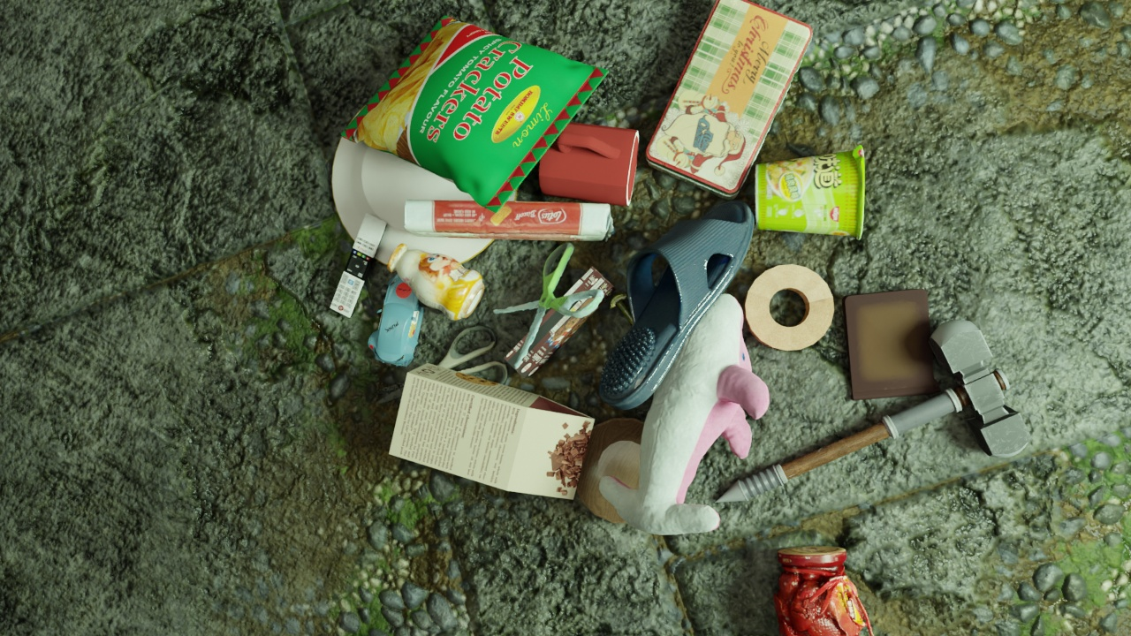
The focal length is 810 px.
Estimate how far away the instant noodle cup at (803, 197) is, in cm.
86.5
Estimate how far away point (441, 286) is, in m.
0.894
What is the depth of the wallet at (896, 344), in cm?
88.1
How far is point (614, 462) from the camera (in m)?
0.891
